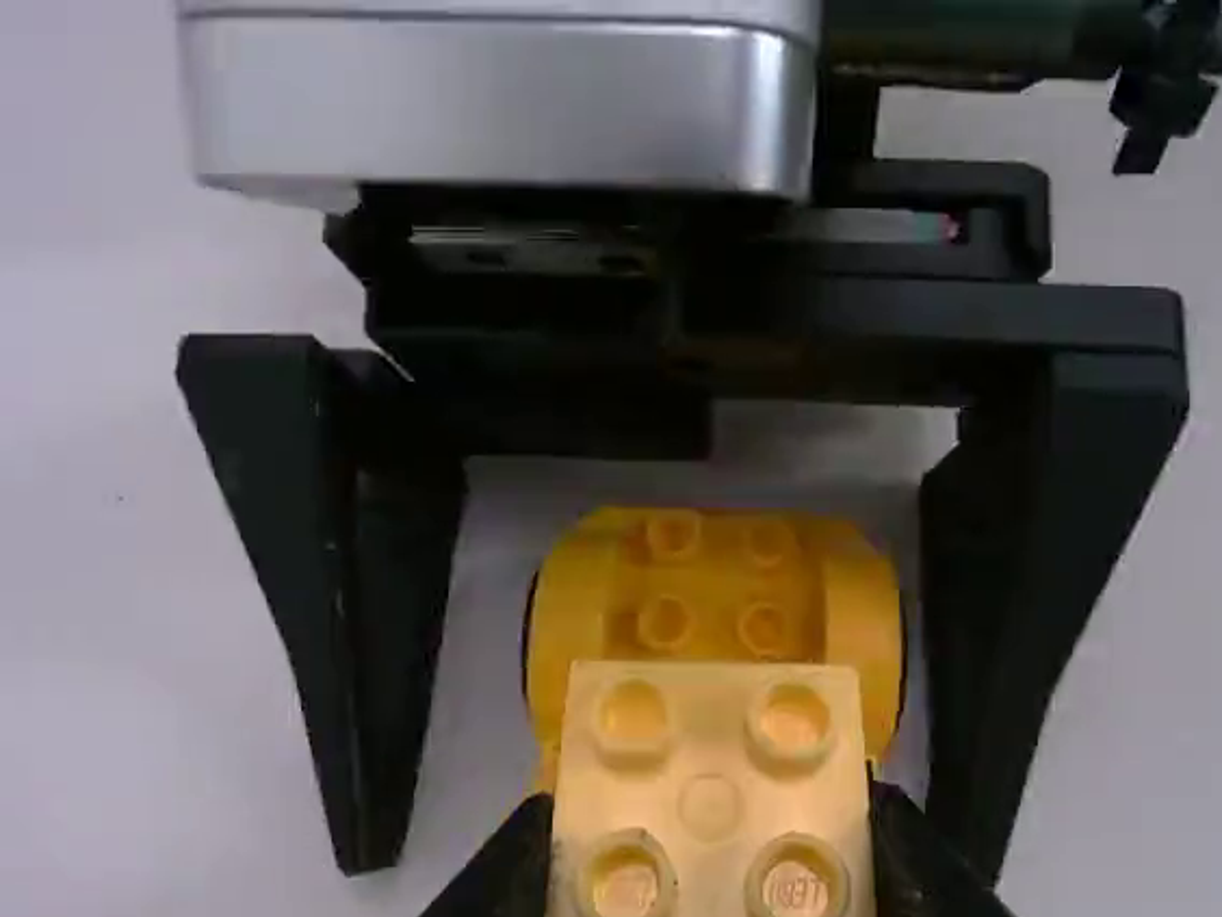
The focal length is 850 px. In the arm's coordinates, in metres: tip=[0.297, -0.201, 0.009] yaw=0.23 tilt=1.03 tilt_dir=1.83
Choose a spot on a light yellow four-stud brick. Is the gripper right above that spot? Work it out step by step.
Light yellow four-stud brick: at (711, 879)
Going straight down, the gripper lands at: (714, 835)
Error right in the image: about 0.001 m
Error up in the image: about -0.006 m
Image right, in the arm's axes = (cos(yaw), sin(yaw)) = (cos(0.23), sin(0.23)) = (0.974, 0.228)
Image up, in the arm's axes = (-sin(yaw), cos(yaw)) = (-0.228, 0.974)
Move = error right * image right + error up * image up = 0.001 * (0.974, 0.228) + (-0.006) * (-0.228, 0.974) = (0.002, -0.006) m
Target = tip + move = (0.297, -0.201) + (0.002, -0.006) = (0.299, -0.207) m
Length of the move = sqrt(0.002^2 + (-0.006)^2) = 0.006 m
Lined up (within 0.02 m)? 0.006 < 0.02, so yes
